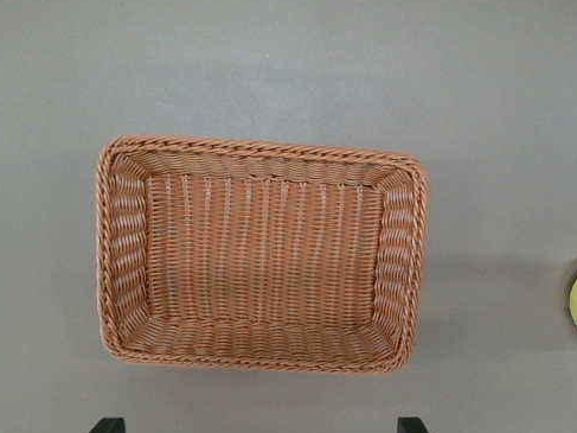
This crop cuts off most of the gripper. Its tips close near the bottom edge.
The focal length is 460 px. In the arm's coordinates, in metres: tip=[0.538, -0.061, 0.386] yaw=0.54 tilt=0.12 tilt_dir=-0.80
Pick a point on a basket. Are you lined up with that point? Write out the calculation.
Basket: pixel (268, 255)
Where the gripper would land: (273, 242)
Gap right in the picture ~ -0.006 m
Gap up in the picture ~ -0.016 m
Picture right, in the arm's axes = (cos(yaw), sin(yaw)) = (cos(0.54), sin(0.54)) = (0.858, 0.514)
Picture up, in the arm's axes = (-sin(yaw), cos(yaw)) = (-0.514, 0.858)
Move = gap right * picture right + gap up * picture up = -0.006 * (0.858, 0.514) + (-0.016) * (-0.514, 0.858) = (0.003, -0.017) m
Goal = tip + move = (0.538, -0.061) + (0.003, -0.017) = (0.541, -0.078) m
Length of the move = sqrt(0.003**2 + (-0.017)**2) = 0.017 m
Lined up (within 0.02 m)? 0.017 < 0.02, so yes
